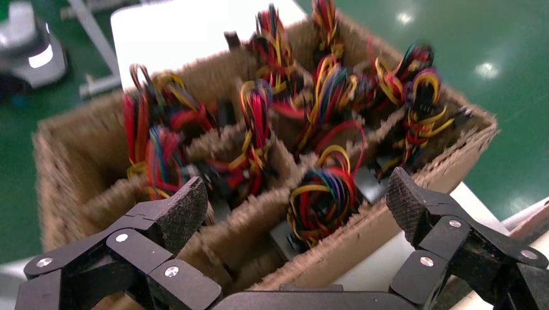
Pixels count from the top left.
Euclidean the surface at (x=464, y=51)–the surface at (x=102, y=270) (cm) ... 216.5
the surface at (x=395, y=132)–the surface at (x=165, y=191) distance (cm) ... 25.2
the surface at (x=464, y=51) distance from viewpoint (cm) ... 173.3
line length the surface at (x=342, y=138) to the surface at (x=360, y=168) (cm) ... 7.2
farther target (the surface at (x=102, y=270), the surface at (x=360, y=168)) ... surface at (x=360, y=168)
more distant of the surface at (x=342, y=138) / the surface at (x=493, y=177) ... surface at (x=493, y=177)
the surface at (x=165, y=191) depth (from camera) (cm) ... 24.1
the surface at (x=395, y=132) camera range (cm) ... 32.2
